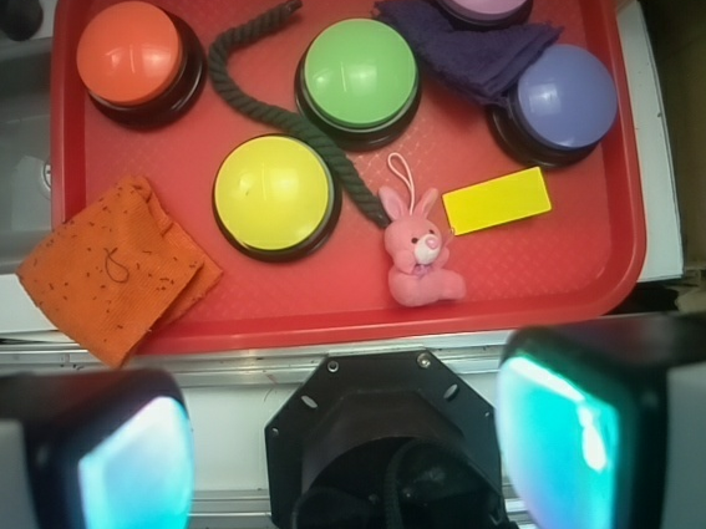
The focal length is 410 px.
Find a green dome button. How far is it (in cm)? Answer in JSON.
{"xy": [357, 72], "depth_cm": 26.5}
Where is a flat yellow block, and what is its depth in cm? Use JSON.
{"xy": [497, 201], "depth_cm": 28.0}
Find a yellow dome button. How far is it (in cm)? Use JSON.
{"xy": [274, 192], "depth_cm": 26.1}
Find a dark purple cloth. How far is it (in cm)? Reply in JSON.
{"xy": [462, 47], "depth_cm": 27.1}
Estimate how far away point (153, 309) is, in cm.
26.3
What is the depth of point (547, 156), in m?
0.282
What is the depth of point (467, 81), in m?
0.258
